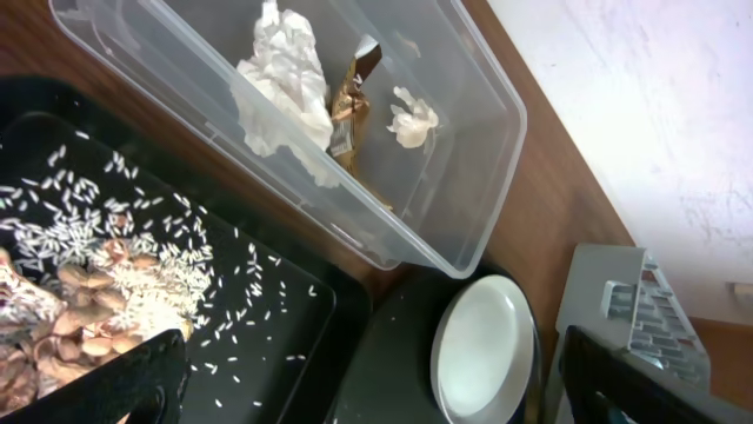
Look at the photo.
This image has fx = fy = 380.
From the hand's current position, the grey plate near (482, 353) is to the right.
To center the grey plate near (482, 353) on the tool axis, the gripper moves 13.1 cm right and 29.0 cm down.
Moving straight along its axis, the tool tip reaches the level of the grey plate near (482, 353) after 27.6 cm.
